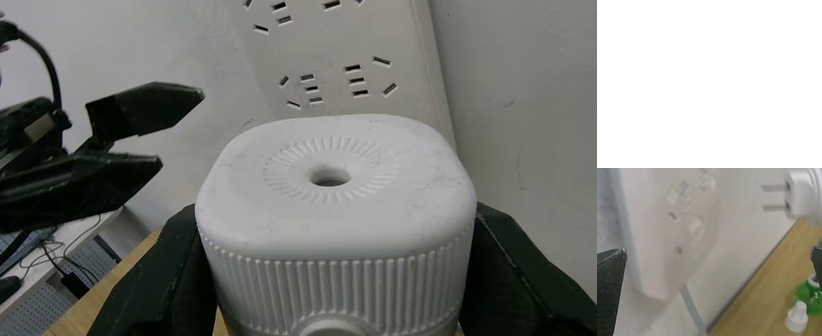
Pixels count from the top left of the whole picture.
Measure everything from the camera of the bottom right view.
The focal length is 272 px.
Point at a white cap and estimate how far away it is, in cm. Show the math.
Location: (796, 317)
Edge pixels: (792, 332), (802, 302)
Size in the image = √((802 − 792)² + (332 − 302)²) = 32 px
Physical size ≈ 4.2 cm
Depth = focal length × physical size / size in the image = 272 × 4.2 / 32 = 35.7 cm
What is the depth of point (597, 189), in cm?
14.1
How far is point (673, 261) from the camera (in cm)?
17.4
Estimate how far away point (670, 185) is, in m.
0.147
